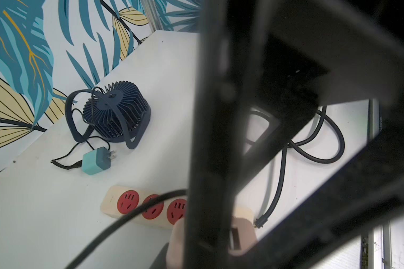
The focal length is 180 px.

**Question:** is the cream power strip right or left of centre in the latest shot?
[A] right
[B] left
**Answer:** B

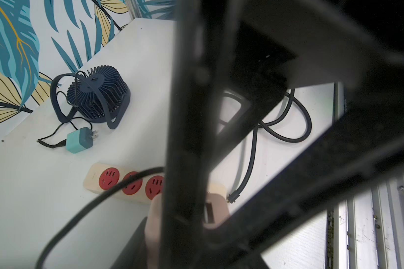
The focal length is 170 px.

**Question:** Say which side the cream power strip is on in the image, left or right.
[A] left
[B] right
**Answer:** A

